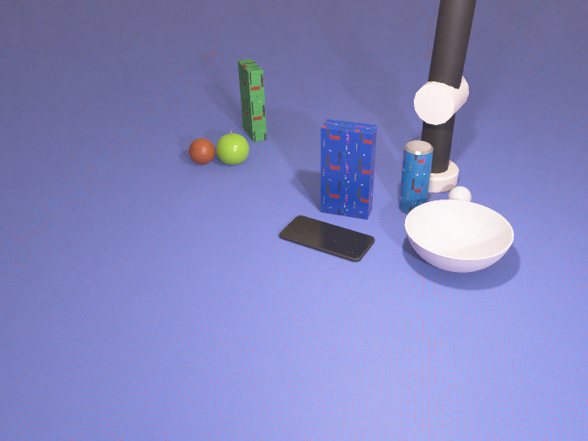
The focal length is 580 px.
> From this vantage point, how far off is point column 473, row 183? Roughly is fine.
119 centimeters
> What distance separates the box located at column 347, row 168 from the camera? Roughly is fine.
104 centimeters
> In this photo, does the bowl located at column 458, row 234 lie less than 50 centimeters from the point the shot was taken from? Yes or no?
No
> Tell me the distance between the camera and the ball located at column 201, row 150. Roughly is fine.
125 centimeters
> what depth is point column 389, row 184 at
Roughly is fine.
119 centimeters
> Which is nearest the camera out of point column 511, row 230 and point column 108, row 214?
Point column 511, row 230
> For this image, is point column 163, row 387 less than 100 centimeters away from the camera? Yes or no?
Yes
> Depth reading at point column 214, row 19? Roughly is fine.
231 centimeters
